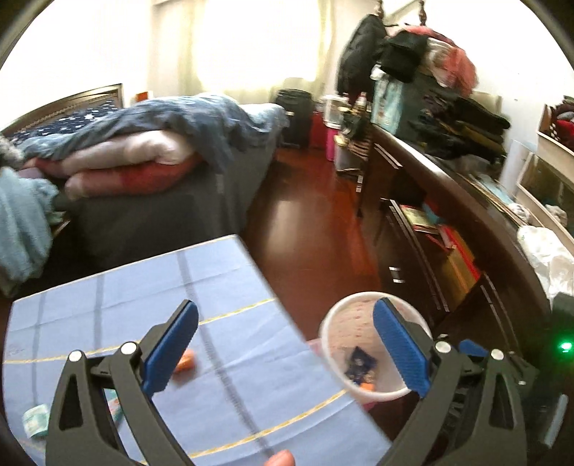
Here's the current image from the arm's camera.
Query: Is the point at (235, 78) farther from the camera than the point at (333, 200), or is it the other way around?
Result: The point at (235, 78)
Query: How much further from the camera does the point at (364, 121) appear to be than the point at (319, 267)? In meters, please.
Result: Roughly 0.38 m
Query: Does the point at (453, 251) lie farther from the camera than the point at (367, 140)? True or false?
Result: False
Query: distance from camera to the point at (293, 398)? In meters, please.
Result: Roughly 0.19 m
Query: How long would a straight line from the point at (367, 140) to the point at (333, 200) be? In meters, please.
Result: Roughly 0.55 m
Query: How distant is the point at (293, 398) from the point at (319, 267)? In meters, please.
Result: Roughly 0.90 m
